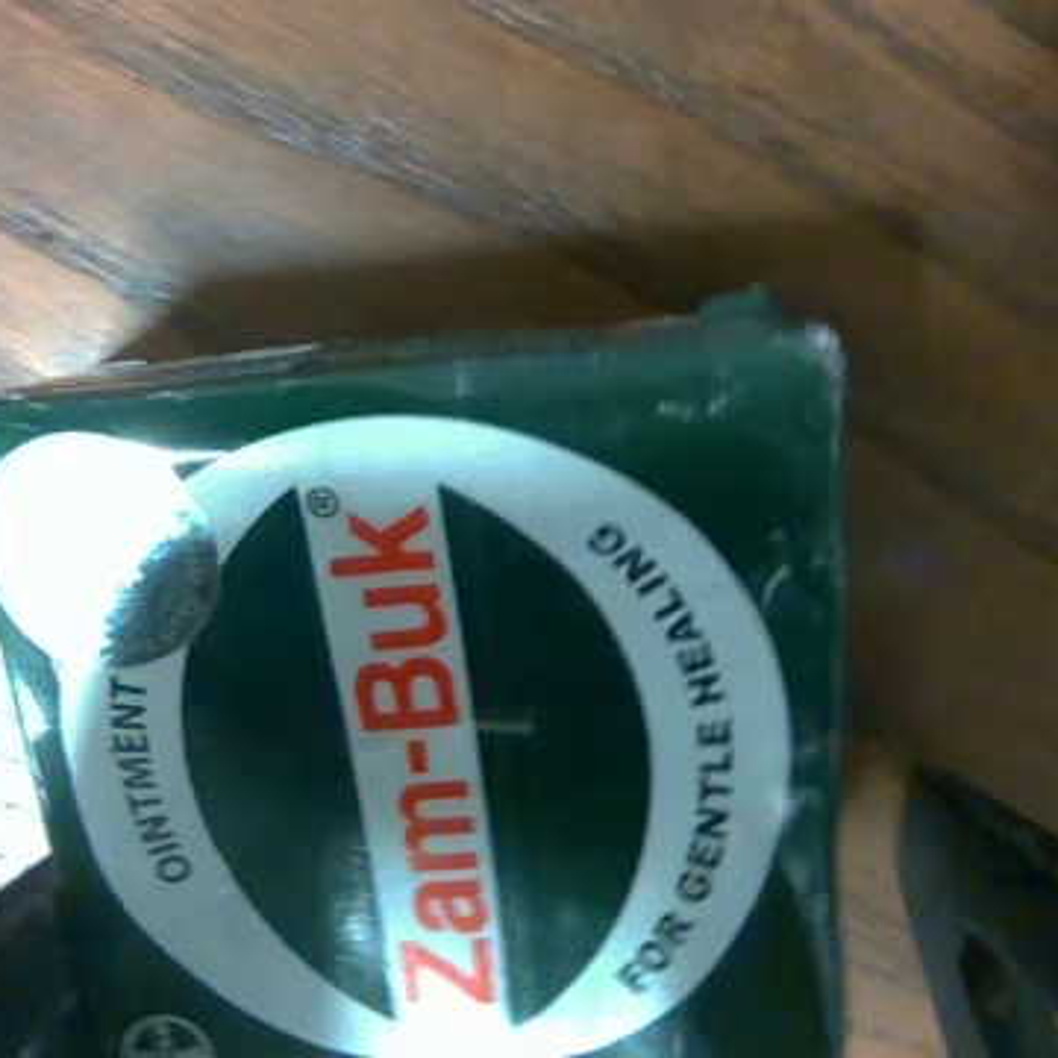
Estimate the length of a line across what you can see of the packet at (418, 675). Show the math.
Real size ≈ 5.9 cm
Edge pixels: (10, 675), (839, 675)
Apparent size = 839 − 10 = 829 px
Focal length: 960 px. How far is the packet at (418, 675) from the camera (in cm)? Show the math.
Depth = focal length × real size / apparent size = 960 × 5.9 / 829 = 6.8 cm
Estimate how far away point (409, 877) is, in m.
0.070
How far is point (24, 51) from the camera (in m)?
0.082
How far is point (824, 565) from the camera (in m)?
0.063
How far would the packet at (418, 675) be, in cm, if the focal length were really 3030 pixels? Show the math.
Depth = focal length × real size / apparent size = 3030 × 5.9 / 829 = 21.6 cm
